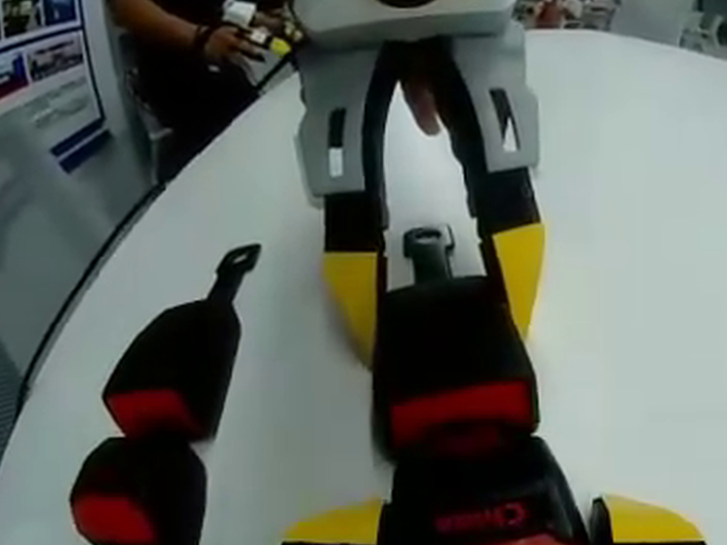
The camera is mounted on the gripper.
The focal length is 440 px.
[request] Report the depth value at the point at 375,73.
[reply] About 164mm from the camera.
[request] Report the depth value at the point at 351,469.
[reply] About 141mm from the camera.
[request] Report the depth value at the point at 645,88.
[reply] About 491mm from the camera.
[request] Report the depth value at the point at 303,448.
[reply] About 153mm from the camera.
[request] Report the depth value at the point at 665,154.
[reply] About 292mm from the camera.
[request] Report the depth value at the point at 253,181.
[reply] About 427mm from the camera.
